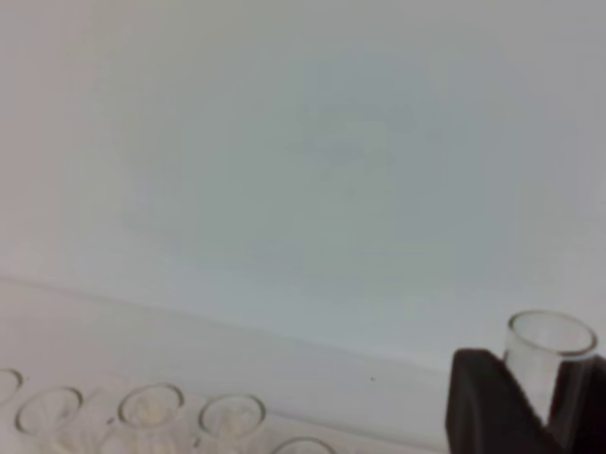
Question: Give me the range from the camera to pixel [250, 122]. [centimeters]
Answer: 35.0

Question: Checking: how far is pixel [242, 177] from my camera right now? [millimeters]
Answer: 369

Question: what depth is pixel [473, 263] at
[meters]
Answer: 0.352

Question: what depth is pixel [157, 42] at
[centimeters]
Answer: 34.1

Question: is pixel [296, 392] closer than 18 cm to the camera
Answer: nope

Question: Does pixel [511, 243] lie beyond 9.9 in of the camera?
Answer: yep

